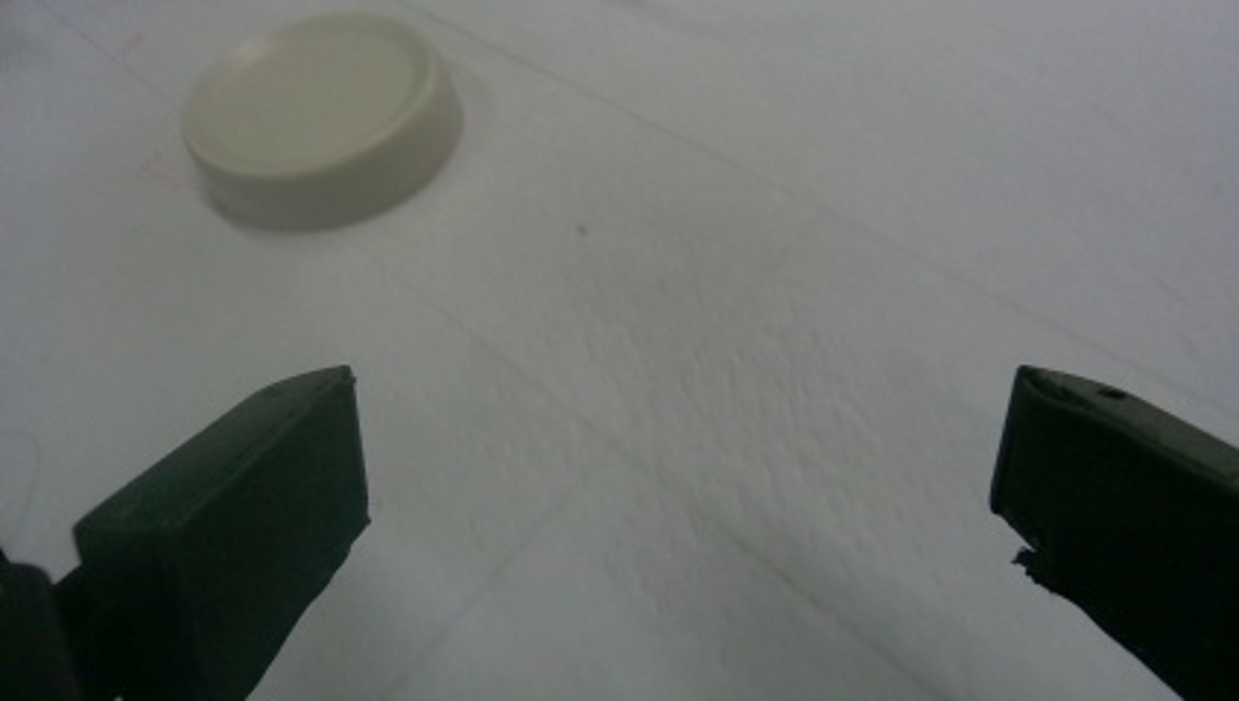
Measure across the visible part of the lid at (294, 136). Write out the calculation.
Actual span ≈ 7.9 cm
Opposite edges: (206, 180), (439, 64)
Apparent span = √((439 - 206)² + (180 - 64)²) = 260 px
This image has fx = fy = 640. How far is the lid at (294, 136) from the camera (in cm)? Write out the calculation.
Distance from the camera = focal length × actual span / apparent span = 640 × 7.9 / 260 = 19.4 cm
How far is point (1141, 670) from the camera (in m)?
0.121
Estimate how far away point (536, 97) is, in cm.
22.1
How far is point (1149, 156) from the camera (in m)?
0.190
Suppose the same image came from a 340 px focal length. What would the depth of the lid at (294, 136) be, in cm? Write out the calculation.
Distance from the camera = focal length × actual span / apparent span = 340 × 7.9 / 260 = 10.3 cm
